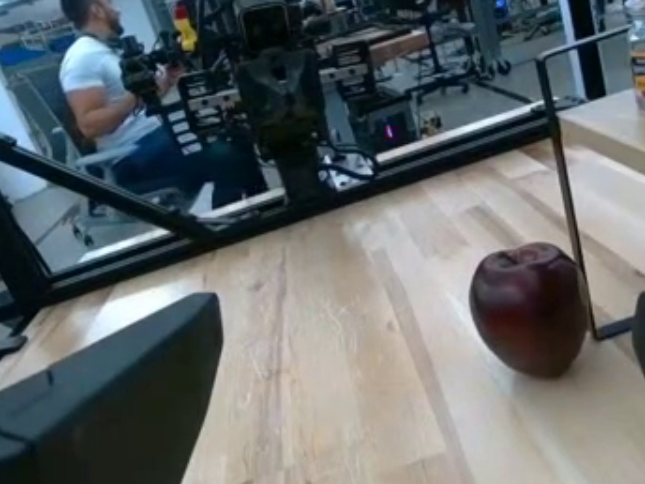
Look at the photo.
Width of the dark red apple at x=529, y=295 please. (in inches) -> 2.5in
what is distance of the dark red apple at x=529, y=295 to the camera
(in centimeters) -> 32.9cm
